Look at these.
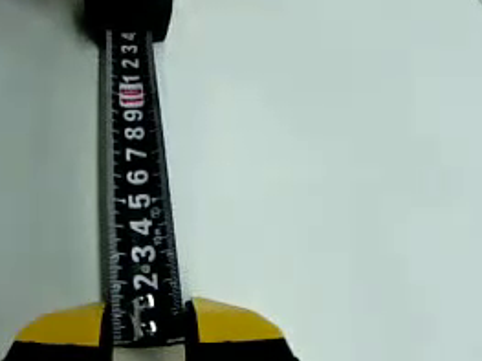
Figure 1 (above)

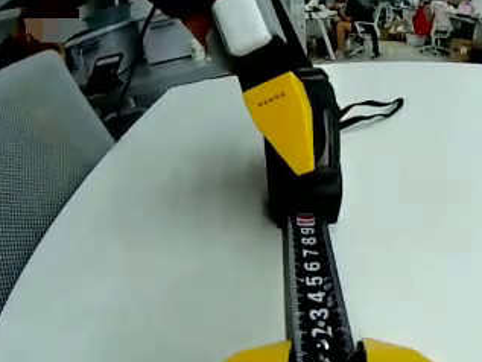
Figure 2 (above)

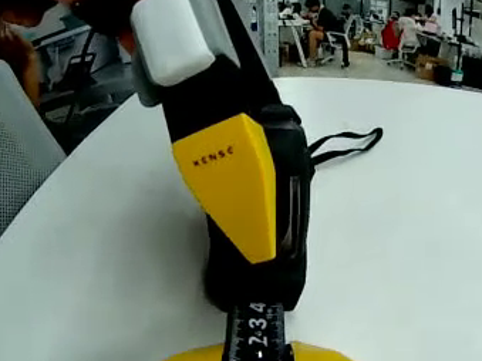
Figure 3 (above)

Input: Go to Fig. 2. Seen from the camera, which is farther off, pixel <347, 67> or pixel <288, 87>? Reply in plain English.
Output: Pixel <347, 67> is further.
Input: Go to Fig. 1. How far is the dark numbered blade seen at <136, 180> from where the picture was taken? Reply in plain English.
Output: The depth is 0.140 m.
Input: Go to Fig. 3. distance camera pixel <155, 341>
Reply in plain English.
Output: Roughly 0.129 m.
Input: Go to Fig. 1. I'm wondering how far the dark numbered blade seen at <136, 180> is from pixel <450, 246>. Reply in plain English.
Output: Somewhere around 0.151 m.
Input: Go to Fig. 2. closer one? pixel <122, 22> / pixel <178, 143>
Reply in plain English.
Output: Pixel <178, 143> sits closer.
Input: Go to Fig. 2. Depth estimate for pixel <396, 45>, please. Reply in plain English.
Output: Roughly 4.353 m.
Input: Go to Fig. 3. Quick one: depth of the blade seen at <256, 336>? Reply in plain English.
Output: Close to 0.112 m.
